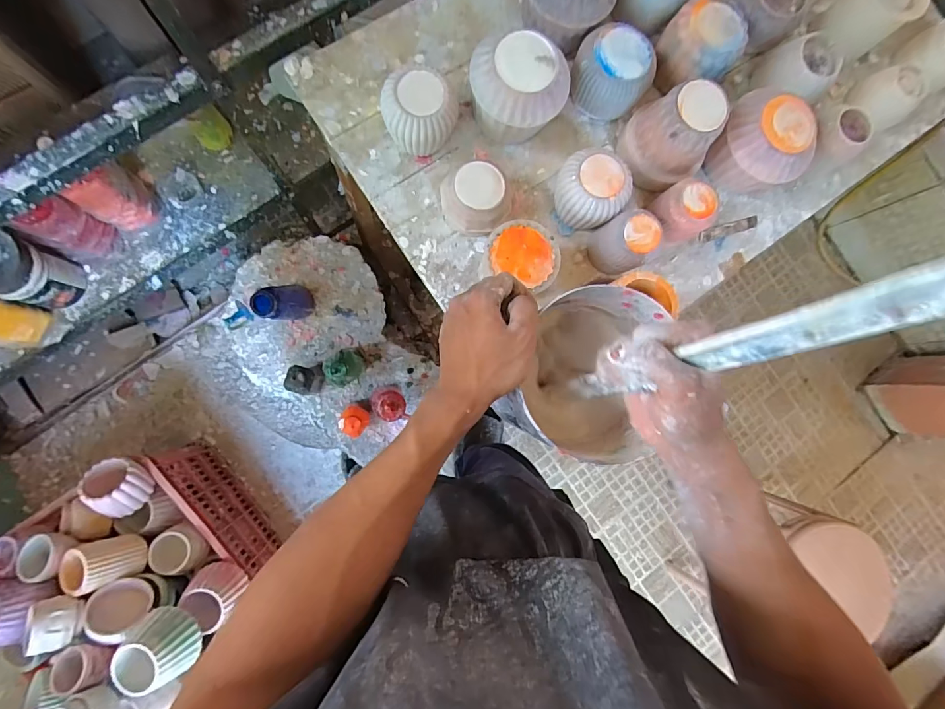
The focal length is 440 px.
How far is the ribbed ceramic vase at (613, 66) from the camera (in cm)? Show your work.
Opposite edges: (610, 22), (610, 122)
Actual span ≈ 13.9 cm
Span in pixels = 122 - 22 = 100 px
Distance from the camera = focal length · actual span / span in pixels = 440 · 13.9 / 100 = 61.2 cm
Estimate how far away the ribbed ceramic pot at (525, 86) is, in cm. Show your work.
Opposite edges: (518, 30), (518, 143)
Actual span ≈ 15.1 cm
Span in pixels = 143 - 30 = 113 px
Distance from the camera = focal length · actual span / span in pixels = 440 · 15.1 / 113 = 58.8 cm
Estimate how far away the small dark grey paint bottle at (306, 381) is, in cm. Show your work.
Opposite edges: (284, 380), (325, 380)
Actual span ≈ 8.1 cm
Span in pixels = 325 - 284 = 41 px
Distance from the camera = focal length · actual span / span in pixels = 440 · 8.1 / 41 = 86.9 cm
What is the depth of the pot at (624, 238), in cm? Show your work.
Opposite edges: (592, 265), (659, 220)
Actual span ≈ 11.1 cm
Span in pixels = √((659 - 592)² + (265 - 220)²) = 81 px
Distance from the camera = focal length · actual span / span in pixels = 440 · 11.1 / 81 = 60.3 cm
